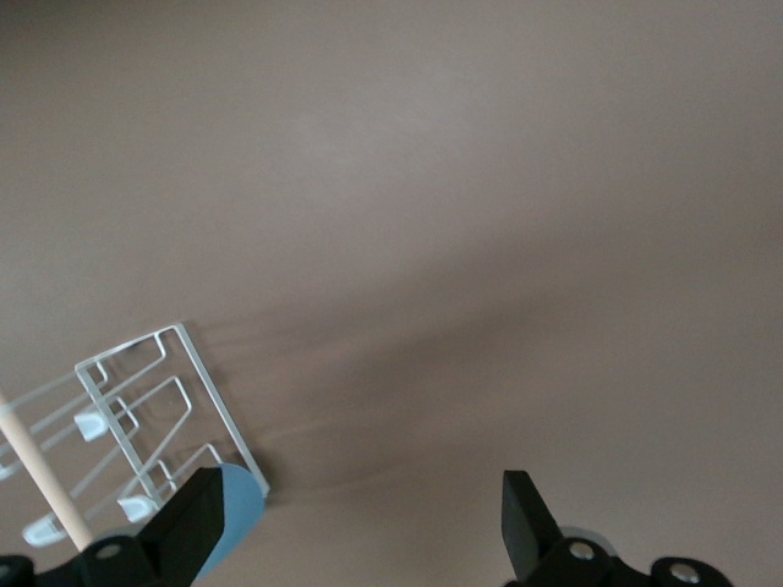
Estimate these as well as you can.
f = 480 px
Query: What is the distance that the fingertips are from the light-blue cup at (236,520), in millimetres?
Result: 382 mm in a straight line.
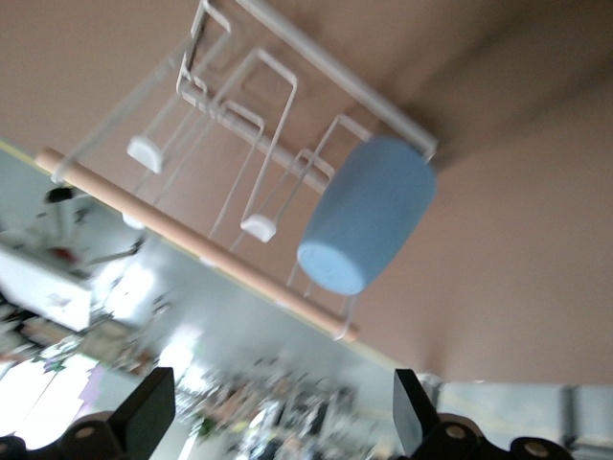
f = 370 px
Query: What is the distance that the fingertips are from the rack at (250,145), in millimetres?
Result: 300 mm in a straight line.
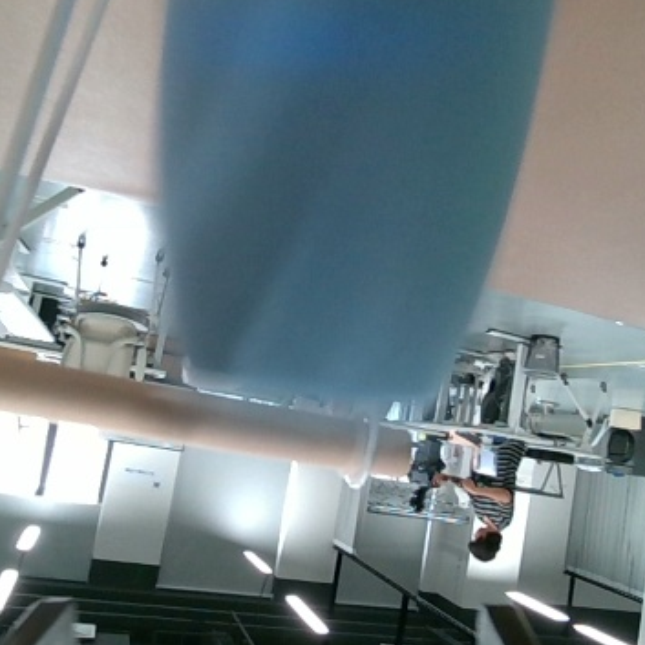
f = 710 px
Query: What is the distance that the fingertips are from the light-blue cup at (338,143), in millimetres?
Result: 107 mm in a straight line.
